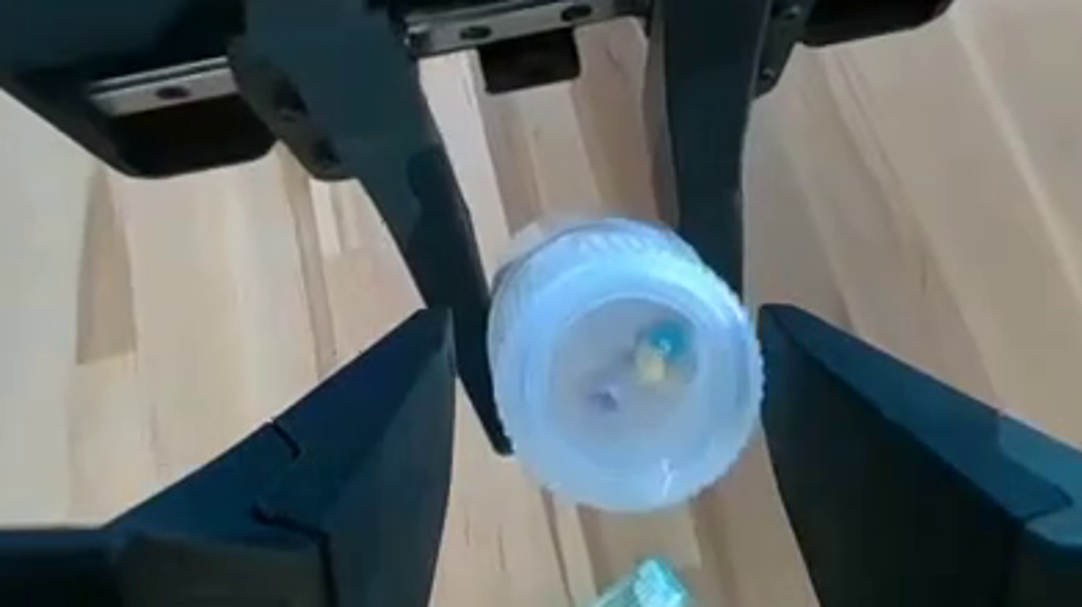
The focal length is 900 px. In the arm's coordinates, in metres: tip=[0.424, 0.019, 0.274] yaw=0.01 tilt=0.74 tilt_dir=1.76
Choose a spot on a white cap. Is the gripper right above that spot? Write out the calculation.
White cap: at (625, 368)
Going straight down, the gripper lands at: (620, 340)
Offset right in the picture ≈ 0.000 m
Offset up in the picture ≈ -0.003 m
Picture right, in the arm's axes = (cos(yaw), sin(yaw)) = (cos(0.01), sin(0.01)) = (1.000, 0.010)
Picture up, in the arm's axes = (-sin(yaw), cos(yaw)) = (-0.010, 1.000)
Move = offset right × picture right + offset up × picture up = 0.000 × (1.000, 0.010) + (-0.003) × (-0.010, 1.000) = (0.000, -0.003) m
Target = tip + move = (0.424, 0.019) + (0.000, -0.003) = (0.424, 0.016) m
Distance to move = √(0.000² + (-0.003)²) = 0.003 m
Lined up (within 0.02 m)? 0.003 < 0.02, so yes
